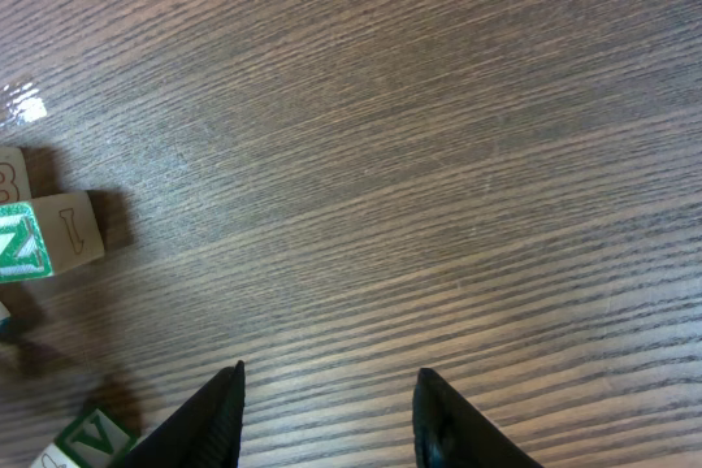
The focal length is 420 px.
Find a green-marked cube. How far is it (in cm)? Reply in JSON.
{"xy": [39, 238], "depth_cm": 15.7}
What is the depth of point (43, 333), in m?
0.206
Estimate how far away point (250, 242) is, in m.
0.175
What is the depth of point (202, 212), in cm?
17.5
